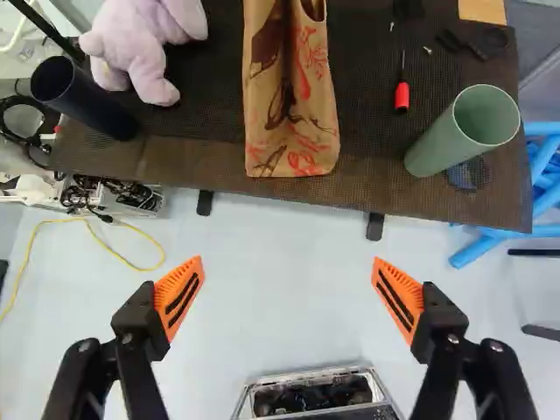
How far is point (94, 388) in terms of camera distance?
0.096 m

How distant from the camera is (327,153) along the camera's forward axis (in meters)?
0.363

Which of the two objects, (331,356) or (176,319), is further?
(331,356)

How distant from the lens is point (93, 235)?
3.732 feet

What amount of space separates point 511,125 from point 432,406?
1.199ft

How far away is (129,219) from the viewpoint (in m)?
1.135

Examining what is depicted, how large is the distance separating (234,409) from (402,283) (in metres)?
1.175

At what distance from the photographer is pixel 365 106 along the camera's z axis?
45.6cm

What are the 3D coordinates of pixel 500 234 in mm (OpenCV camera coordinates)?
(872, 66, 840)

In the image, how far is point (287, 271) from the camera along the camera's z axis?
1.015m

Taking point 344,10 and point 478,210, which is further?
point 344,10

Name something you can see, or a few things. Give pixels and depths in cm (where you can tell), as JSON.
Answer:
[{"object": "bag", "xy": [293, 131]}, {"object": "dark cup", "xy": [83, 97], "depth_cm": 35.0}, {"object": "red screwdriver", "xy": [402, 95], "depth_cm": 42.9}, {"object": "purple plush toy", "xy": [144, 44], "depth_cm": 39.7}]

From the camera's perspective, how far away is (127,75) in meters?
0.459

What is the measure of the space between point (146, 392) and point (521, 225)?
1.964 feet

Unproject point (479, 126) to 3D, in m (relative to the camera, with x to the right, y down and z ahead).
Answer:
(0.295, -0.142, 0.313)

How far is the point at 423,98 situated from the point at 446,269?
831 millimetres

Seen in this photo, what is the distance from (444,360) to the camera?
95 millimetres

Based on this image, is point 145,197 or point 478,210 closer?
point 478,210
